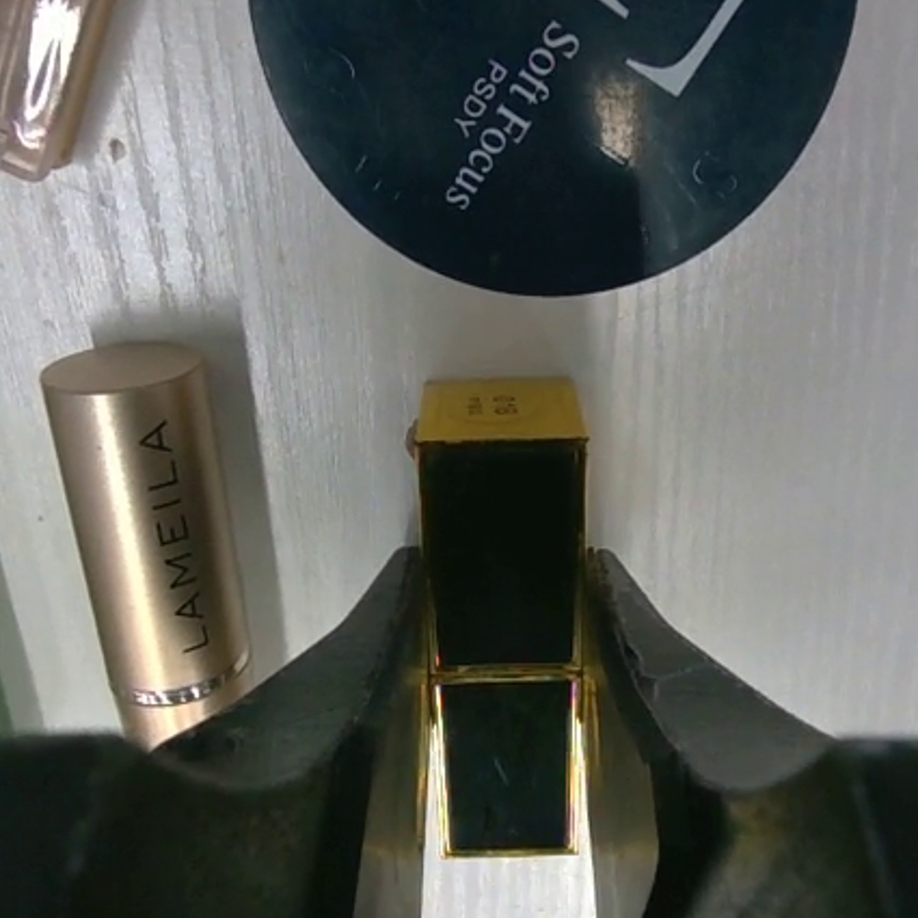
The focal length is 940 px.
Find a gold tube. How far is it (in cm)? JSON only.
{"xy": [124, 392], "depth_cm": 11.8}
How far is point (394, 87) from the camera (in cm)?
9.8
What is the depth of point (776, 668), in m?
0.166
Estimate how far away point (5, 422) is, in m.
0.137
